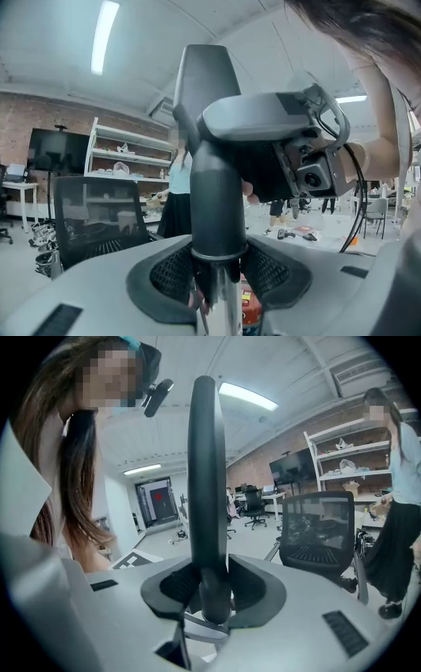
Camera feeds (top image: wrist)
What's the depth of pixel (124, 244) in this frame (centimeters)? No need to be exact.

53 centimeters.

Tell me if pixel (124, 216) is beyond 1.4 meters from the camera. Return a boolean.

False

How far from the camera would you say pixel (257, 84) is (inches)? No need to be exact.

83 inches.

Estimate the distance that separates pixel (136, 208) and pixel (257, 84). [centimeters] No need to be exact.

280 centimeters.

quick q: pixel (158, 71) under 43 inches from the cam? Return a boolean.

False

